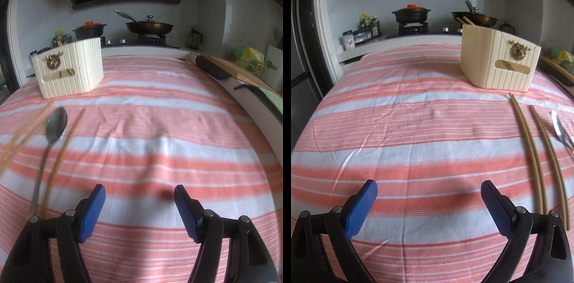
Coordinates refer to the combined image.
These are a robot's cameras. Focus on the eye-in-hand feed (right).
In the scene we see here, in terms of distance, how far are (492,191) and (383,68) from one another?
1.244ft

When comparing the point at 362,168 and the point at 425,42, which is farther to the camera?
the point at 425,42

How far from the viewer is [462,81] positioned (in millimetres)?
252

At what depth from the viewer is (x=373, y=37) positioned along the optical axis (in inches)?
26.92

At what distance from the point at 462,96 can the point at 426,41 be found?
0.476 m

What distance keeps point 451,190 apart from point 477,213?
0.110 feet

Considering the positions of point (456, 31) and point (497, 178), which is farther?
point (456, 31)

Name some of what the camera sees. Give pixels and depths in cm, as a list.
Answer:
- box (499,63): 19.6 cm

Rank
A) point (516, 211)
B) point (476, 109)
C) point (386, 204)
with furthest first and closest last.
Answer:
point (476, 109), point (386, 204), point (516, 211)

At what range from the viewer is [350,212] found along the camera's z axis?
0.207 feet

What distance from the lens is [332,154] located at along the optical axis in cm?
14.2

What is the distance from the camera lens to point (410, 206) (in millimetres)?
108

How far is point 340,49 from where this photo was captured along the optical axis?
1.507ft

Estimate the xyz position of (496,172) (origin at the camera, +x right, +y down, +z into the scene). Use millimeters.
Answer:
(69, 33, 129)

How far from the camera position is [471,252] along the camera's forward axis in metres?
0.080

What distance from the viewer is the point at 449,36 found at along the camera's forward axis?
1.589 feet

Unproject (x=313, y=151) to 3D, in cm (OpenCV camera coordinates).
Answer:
(-17.8, 1.4, 14.3)

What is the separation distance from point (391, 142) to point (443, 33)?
70.5 centimetres
